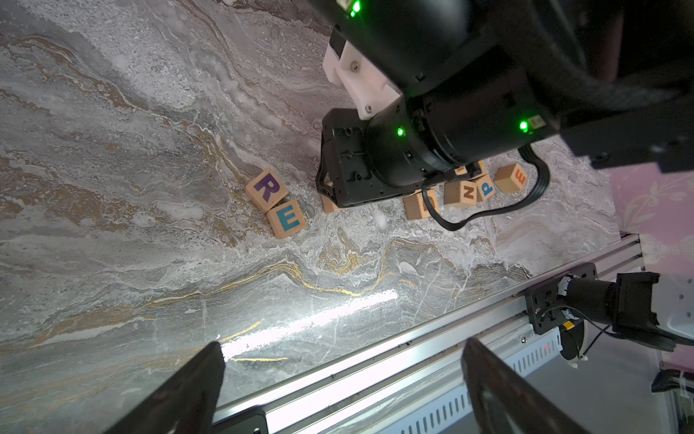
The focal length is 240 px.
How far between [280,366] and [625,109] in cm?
29.6

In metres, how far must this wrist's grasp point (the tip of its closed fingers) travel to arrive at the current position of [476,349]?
0.05

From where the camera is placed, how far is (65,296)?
196 millimetres

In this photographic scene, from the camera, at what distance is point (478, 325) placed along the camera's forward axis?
1.176 ft

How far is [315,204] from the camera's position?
0.28 meters

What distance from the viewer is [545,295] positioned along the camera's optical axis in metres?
0.41

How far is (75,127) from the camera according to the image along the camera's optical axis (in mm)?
207

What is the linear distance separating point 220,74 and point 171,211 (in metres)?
0.14

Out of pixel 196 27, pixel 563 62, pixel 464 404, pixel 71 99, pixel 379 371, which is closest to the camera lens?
pixel 563 62

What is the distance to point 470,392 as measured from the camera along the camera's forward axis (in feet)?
0.29

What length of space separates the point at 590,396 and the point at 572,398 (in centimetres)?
5.6

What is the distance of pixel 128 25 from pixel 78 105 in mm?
84

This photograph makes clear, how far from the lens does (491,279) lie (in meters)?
0.38

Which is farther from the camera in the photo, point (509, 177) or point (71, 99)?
point (509, 177)

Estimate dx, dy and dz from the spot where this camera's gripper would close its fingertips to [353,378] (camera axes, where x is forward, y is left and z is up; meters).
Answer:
(0.186, -0.010, -0.128)

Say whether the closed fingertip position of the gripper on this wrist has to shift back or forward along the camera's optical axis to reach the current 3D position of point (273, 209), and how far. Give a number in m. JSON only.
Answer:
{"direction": "forward", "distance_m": 0.140}

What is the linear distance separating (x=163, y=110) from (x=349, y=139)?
0.618 ft

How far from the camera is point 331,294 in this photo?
0.28 m

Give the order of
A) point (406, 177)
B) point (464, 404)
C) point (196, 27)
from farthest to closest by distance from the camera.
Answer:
1. point (464, 404)
2. point (196, 27)
3. point (406, 177)

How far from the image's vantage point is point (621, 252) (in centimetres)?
52.7

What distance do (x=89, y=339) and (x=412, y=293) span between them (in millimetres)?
323

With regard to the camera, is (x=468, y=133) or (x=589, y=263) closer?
(x=468, y=133)

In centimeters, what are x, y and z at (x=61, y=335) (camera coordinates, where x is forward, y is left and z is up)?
(19.4, 22.6, -9.1)

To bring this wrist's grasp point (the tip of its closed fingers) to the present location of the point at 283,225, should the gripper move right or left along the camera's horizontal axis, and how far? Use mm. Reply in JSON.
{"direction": "left", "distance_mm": 59}

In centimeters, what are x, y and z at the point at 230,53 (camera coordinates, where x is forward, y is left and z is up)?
(25.8, 12.1, 15.9)

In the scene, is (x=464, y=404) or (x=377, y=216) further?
(x=464, y=404)

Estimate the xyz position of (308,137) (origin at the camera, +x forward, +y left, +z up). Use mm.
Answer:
(284, 41, 82)
